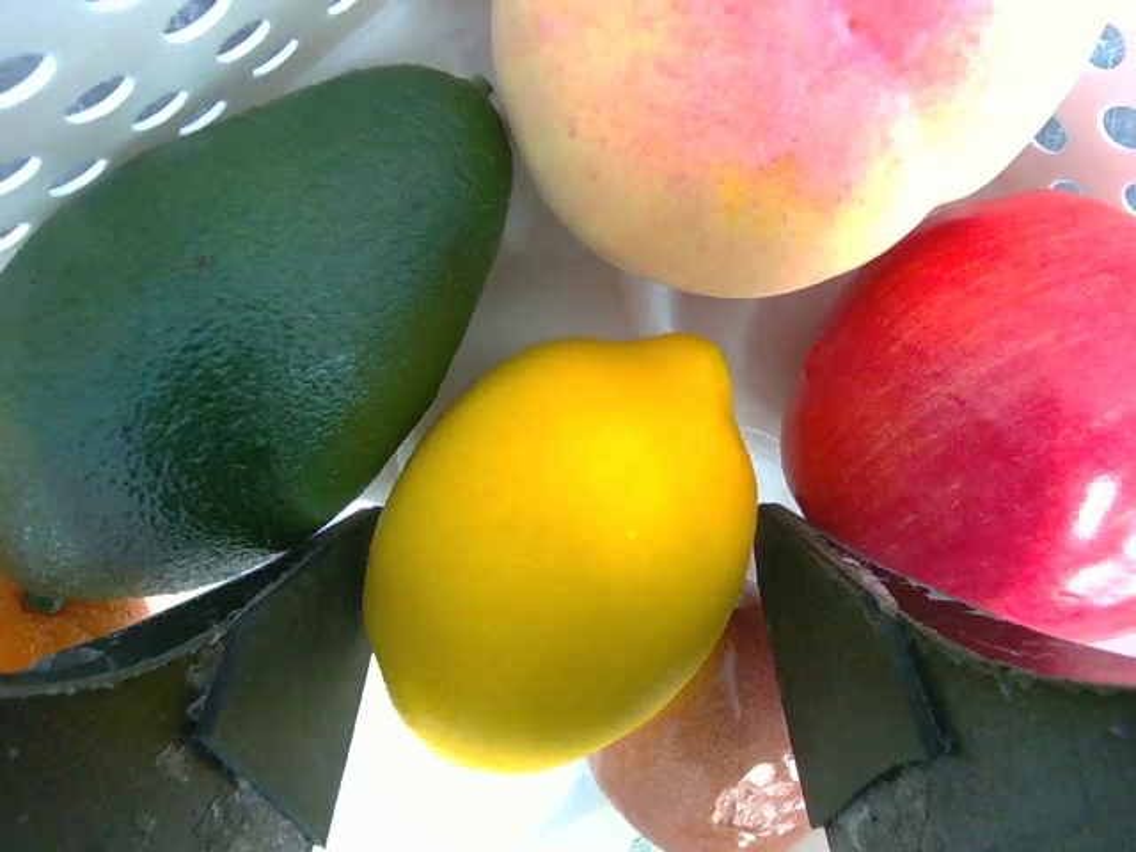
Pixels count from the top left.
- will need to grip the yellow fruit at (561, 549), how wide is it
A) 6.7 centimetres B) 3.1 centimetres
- A)
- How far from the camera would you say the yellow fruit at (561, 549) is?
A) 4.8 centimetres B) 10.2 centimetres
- B)
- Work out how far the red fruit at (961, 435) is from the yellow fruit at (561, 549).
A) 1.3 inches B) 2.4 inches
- B)
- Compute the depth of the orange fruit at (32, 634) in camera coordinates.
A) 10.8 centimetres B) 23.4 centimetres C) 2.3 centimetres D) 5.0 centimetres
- A)
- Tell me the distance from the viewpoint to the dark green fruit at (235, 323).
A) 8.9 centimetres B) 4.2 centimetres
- A)
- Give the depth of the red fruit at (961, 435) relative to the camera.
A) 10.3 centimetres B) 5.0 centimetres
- A)
